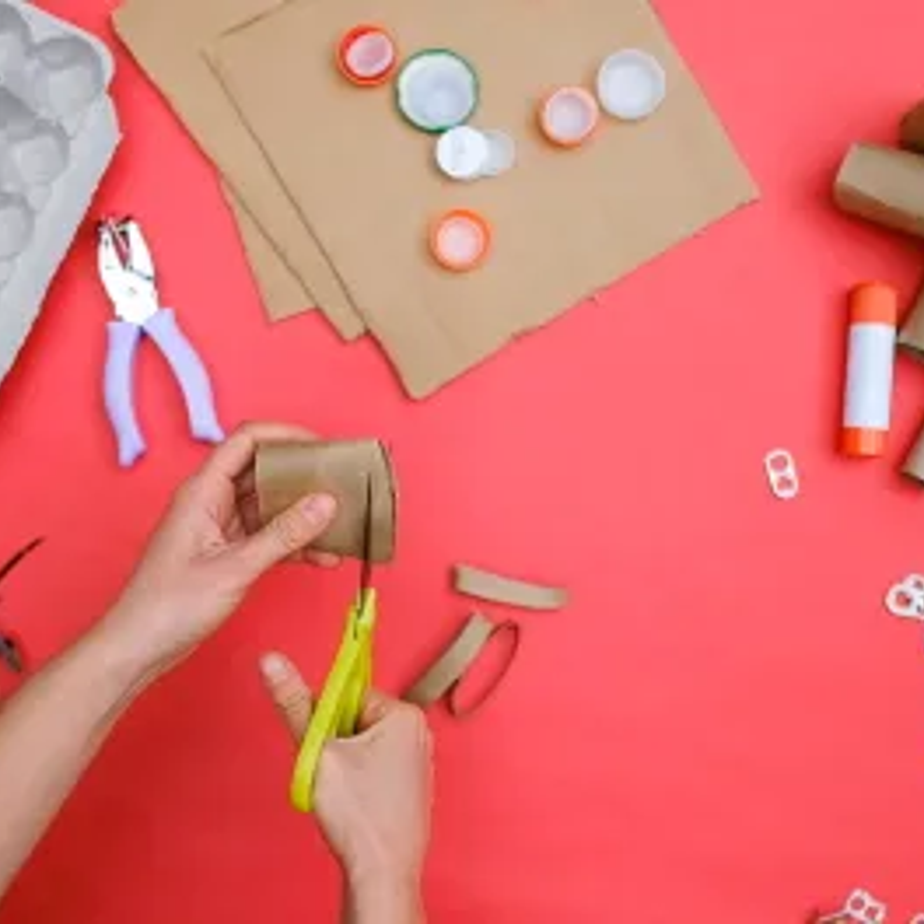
Q: how long the yellow-handled scissors is, in mm? Reply in plain English.
A: close to 166mm
Q: What's the glue stick's width, in mm? Reply in plain English.
A: 24mm
Q: what depth is the yellow-handled scissors at
[mm] Reply in plain English.
A: I'd estimate 1080mm.
Q: How far is the glue stick from me, looking through this camera, in mm? Reply in plain English.
A: Somewhere near 1225mm.
